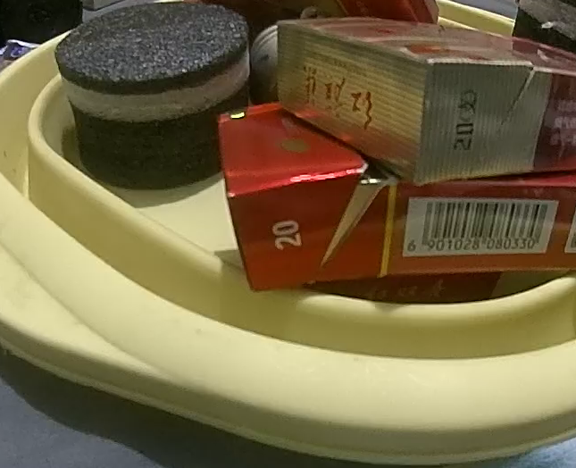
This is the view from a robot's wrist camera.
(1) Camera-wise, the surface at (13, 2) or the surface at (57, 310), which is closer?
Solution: It looks like the surface at (57, 310) is nearer.
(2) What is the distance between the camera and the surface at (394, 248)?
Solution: Estimated at 11 cm.
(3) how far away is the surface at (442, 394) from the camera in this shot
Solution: Roughly 8 cm.
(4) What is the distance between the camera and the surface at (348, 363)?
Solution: Somewhere near 8 cm.
